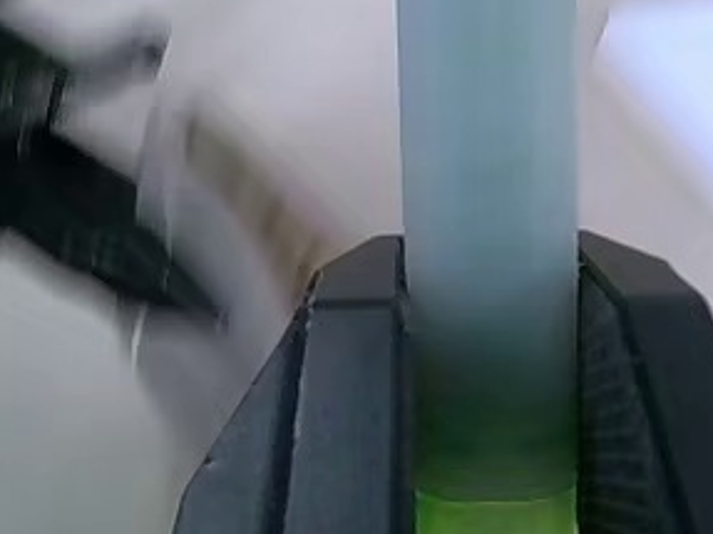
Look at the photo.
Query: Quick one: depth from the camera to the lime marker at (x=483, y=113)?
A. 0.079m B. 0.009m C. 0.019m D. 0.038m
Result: A
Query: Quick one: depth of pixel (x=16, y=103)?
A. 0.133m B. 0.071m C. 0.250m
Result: C
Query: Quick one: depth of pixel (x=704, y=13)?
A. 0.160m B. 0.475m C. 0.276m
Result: B
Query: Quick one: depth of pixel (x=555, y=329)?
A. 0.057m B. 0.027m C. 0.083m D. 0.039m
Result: C
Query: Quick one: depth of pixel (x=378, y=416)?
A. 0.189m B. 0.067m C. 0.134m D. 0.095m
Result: B
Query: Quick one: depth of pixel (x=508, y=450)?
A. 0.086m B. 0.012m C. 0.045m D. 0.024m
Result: A
